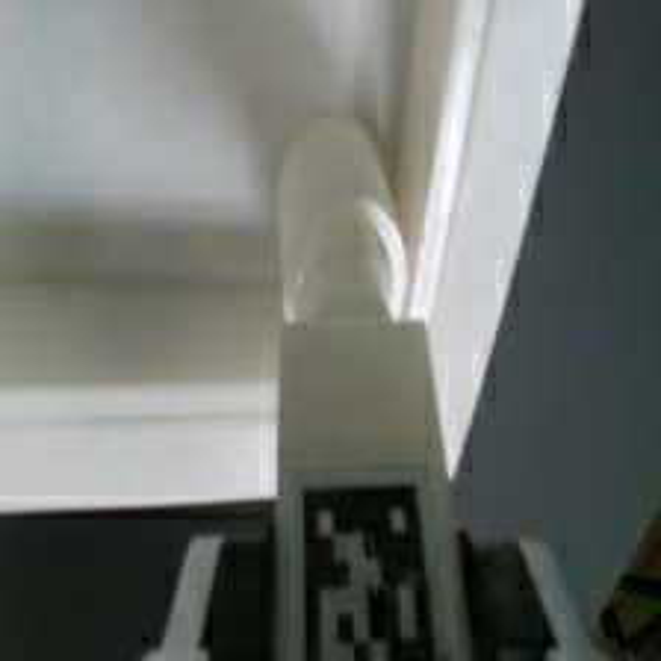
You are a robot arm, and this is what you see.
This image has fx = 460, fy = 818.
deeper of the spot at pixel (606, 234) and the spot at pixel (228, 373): the spot at pixel (606, 234)
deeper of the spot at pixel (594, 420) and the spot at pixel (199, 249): the spot at pixel (594, 420)
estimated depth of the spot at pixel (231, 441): 135 mm
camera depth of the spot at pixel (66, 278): 137 mm
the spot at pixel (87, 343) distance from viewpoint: 128 mm
